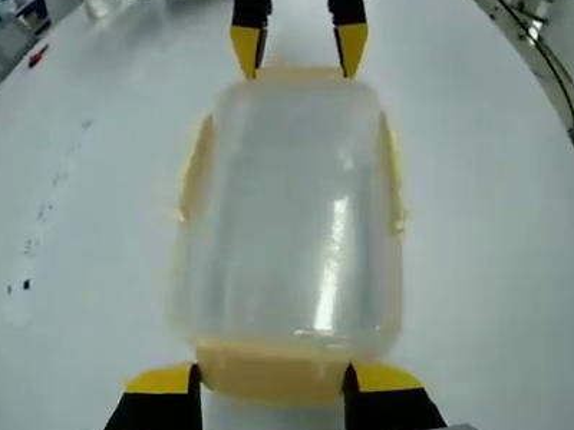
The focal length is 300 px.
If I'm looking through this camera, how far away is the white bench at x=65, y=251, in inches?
Estimated at 8.8 in.
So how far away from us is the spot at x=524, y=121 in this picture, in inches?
The depth is 9.9 in.
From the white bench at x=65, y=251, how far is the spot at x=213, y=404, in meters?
About 0.189 m.
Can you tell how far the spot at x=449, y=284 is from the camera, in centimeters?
The depth is 18.6 cm.
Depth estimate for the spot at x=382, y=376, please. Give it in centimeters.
Depth: 9.0 cm.
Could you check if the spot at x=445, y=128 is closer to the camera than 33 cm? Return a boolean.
true
